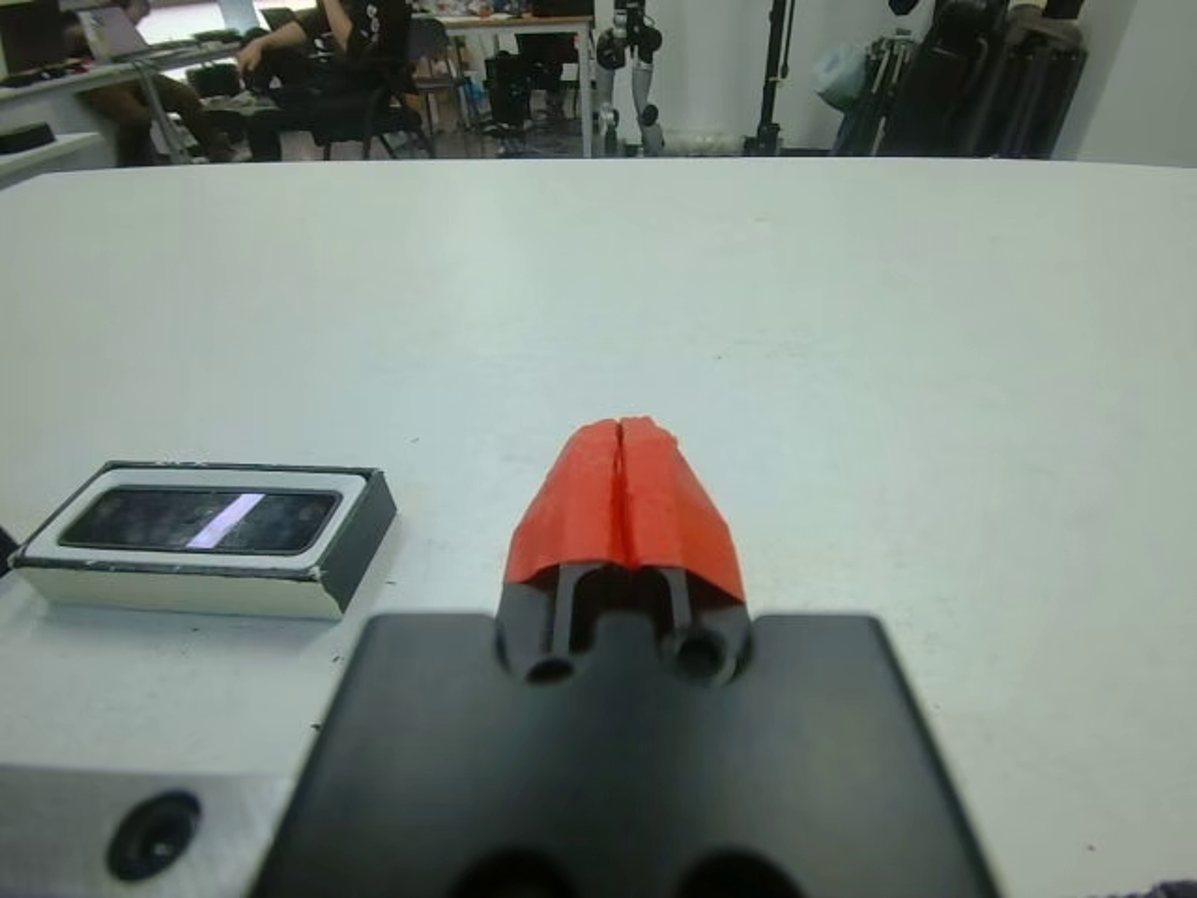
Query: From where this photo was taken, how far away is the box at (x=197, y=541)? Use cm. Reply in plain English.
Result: Measured from the camera, the box at (x=197, y=541) is 16.9 cm away.
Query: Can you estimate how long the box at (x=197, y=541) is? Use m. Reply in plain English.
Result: At full length, the box at (x=197, y=541) measures close to 0.106 m.
